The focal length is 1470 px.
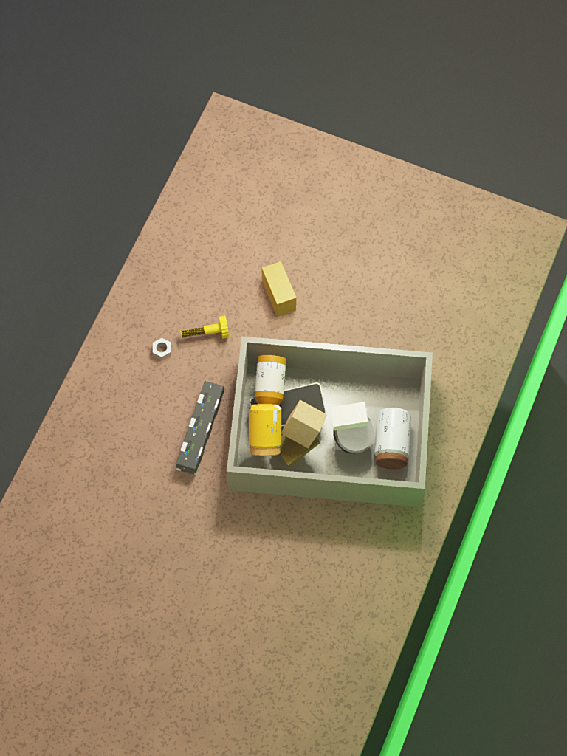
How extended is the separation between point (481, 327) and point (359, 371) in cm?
29.3

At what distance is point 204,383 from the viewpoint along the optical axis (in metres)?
3.126

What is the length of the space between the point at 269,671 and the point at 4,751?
54.0 centimetres

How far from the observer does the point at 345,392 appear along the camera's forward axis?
3159mm

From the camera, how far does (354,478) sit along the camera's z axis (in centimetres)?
296.1

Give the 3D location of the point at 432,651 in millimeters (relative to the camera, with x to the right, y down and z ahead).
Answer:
(258, 474, 2552)

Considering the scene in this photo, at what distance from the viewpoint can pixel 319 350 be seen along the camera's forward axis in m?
3.080

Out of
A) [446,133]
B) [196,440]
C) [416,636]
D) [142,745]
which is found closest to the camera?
[142,745]

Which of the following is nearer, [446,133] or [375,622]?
[375,622]

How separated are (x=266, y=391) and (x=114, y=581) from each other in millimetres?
497

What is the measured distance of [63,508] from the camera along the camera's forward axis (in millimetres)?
3057

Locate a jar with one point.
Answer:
[264,430]

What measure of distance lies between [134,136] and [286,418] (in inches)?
57.84

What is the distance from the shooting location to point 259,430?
297.5 centimetres

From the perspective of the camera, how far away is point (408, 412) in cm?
314.2

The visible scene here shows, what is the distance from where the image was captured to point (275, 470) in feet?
9.729

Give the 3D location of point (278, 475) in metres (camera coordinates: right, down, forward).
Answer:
(-0.010, 0.195, 2.962)

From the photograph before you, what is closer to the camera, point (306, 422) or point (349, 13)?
point (306, 422)
